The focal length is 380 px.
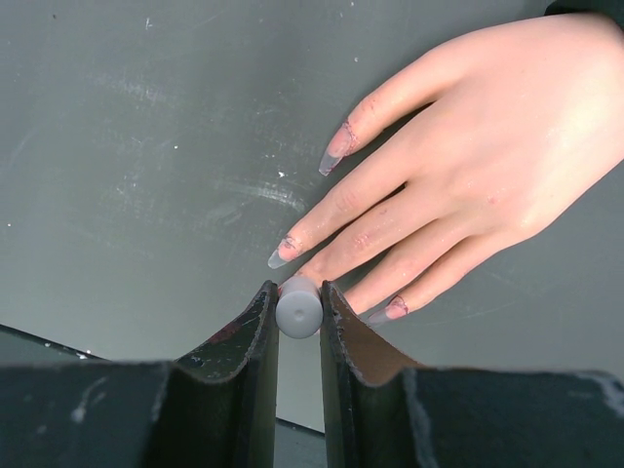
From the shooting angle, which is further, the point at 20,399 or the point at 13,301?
the point at 13,301

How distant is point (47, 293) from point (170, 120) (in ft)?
0.407

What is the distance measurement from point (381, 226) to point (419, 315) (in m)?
0.066

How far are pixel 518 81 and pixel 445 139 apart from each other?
32mm

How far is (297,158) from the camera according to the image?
0.188 meters

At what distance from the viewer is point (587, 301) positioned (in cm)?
19.1

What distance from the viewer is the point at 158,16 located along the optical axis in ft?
0.589

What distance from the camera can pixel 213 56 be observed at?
0.181 meters

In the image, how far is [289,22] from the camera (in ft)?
0.576

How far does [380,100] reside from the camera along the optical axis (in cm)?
16.2

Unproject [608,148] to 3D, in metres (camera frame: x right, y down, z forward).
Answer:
(0.110, -0.033, 0.139)

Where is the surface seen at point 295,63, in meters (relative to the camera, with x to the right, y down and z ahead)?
(-0.008, -0.082, 0.179)

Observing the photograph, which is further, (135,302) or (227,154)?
(135,302)

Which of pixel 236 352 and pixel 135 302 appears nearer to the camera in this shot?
pixel 236 352

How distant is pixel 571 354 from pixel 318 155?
168mm

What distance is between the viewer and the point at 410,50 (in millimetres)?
173

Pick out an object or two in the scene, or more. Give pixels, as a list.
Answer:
- grey brush handle (298, 312)

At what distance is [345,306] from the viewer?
4.58 inches
